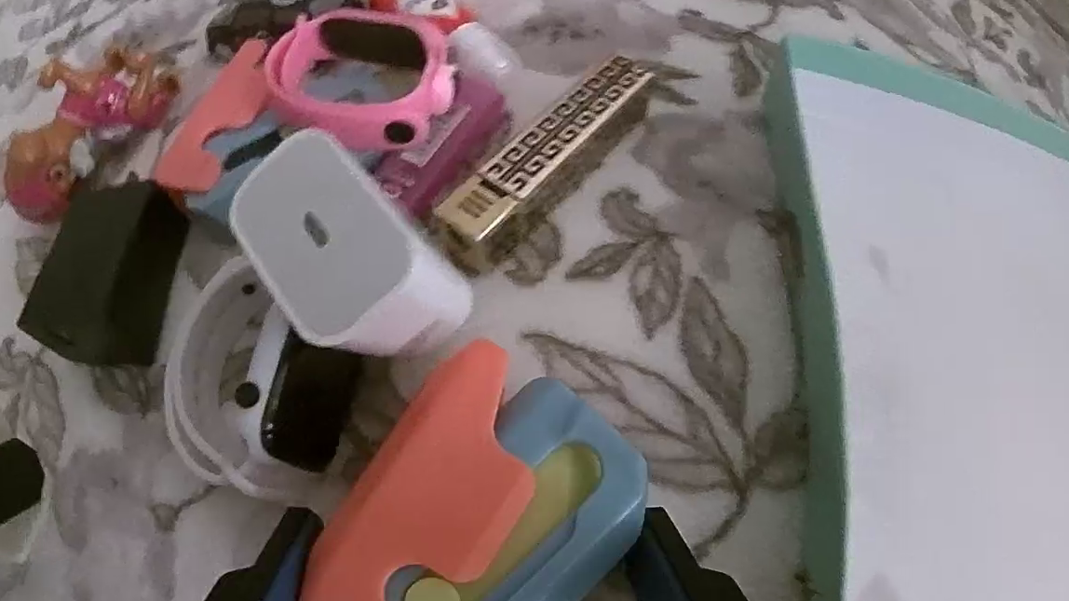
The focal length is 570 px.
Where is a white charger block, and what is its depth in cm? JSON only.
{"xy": [337, 248], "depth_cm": 9.8}
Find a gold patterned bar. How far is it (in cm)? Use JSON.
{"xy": [551, 155], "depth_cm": 13.8}
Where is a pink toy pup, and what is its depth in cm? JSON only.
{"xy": [85, 127], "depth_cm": 16.7}
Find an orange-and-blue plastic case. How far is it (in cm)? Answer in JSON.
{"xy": [478, 536], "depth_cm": 10.0}
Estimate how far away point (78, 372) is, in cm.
15.6
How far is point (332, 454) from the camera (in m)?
0.132
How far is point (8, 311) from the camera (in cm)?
17.1
